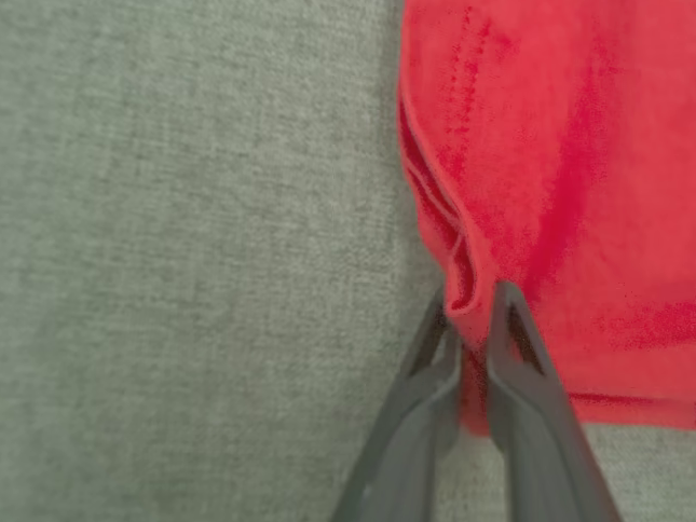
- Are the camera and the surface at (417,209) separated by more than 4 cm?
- Yes
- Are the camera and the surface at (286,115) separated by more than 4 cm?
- Yes
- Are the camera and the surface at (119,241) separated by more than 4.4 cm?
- Yes
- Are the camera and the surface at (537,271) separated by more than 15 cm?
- No
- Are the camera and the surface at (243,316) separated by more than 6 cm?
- Yes
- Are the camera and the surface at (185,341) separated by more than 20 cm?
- No
